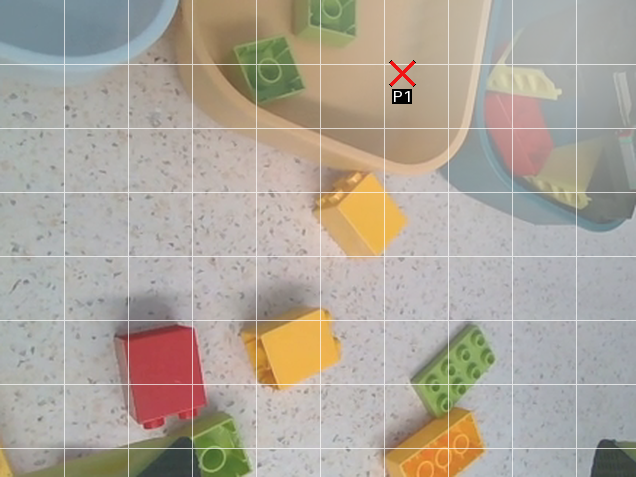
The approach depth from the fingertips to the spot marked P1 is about 32.3 cm.
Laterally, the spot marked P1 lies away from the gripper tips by 0.3 cm to the right.
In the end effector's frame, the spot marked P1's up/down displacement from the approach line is 1.3 cm up.
